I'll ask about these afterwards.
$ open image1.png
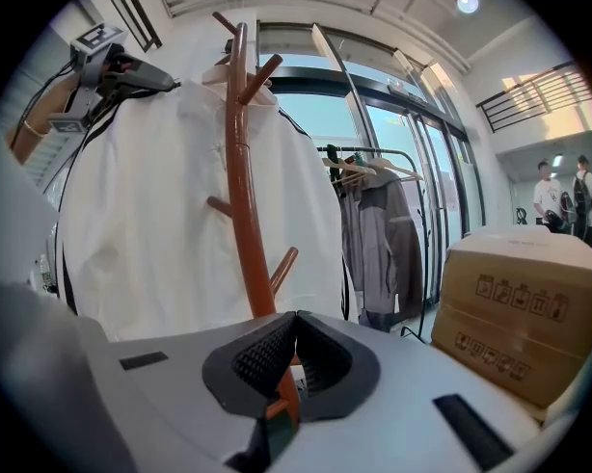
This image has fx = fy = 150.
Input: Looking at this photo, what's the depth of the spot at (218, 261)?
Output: The camera is 22.2cm from the spot at (218, 261).
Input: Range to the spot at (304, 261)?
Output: The depth is 27.6cm.
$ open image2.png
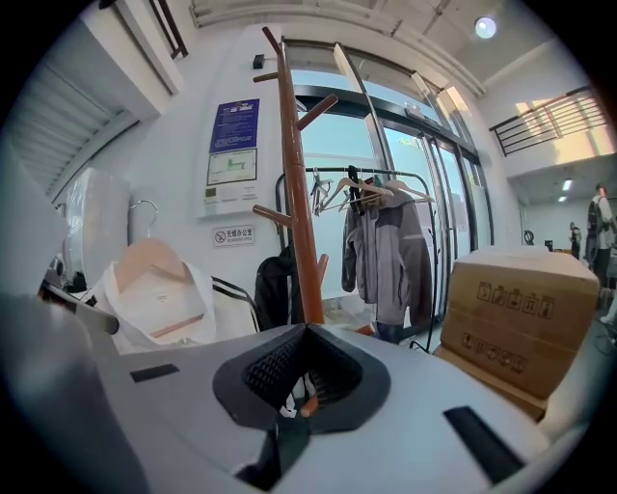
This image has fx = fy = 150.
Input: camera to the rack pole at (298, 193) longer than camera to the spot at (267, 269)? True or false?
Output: false
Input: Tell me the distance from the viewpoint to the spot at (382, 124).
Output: I'd estimate 116.4cm.
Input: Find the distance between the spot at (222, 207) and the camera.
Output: Roughly 70.4cm from the viewpoint.
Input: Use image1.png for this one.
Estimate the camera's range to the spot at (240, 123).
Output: 16.1cm.
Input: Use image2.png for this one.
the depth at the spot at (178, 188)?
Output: It's about 67.7cm away.
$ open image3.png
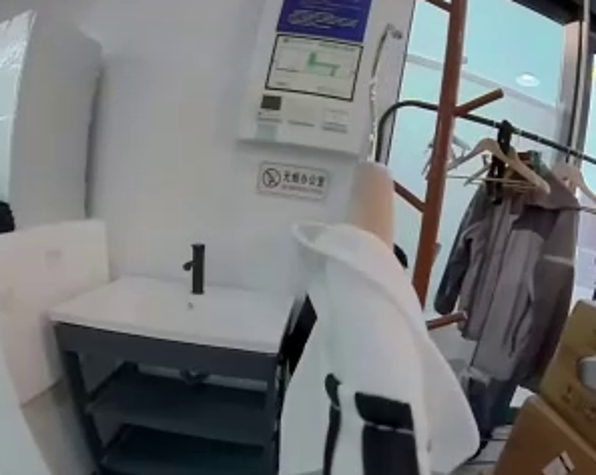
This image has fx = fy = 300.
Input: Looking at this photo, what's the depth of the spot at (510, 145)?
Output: It's 91.6cm away.
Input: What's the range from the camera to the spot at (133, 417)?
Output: 83.5cm or so.
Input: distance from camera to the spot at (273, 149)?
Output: It's roughly 110.8cm from the lens.
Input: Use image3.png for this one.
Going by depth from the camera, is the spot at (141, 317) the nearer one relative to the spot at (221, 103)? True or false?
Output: true
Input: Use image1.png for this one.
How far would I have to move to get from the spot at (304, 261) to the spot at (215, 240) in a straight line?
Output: My estimate is 16.4cm.
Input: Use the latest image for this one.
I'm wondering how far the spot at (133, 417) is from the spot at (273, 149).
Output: Estimated: 100.9cm.
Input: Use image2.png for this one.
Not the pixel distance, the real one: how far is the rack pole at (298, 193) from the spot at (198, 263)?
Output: The distance is about 82.6cm.
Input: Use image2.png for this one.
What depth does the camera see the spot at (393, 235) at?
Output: Depth: 70.7cm.
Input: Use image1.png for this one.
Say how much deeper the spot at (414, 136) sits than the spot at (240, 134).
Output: Just about 103.4cm.
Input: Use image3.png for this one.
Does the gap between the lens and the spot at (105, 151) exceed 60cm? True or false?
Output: true
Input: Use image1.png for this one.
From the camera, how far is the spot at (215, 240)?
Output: Depth: 22.2cm.
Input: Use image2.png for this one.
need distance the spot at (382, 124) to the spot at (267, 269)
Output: Just about 180.6cm.
